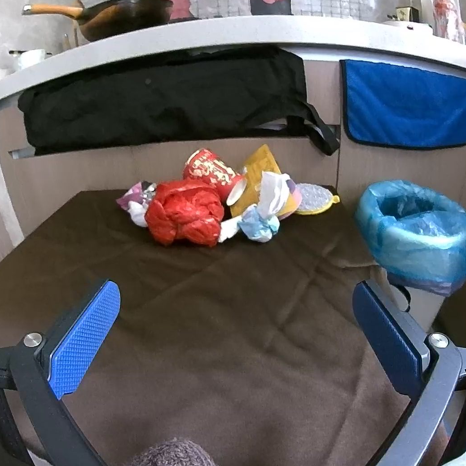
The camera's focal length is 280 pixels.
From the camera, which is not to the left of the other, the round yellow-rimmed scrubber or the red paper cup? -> The round yellow-rimmed scrubber
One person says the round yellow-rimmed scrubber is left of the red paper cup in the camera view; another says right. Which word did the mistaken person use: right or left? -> Left
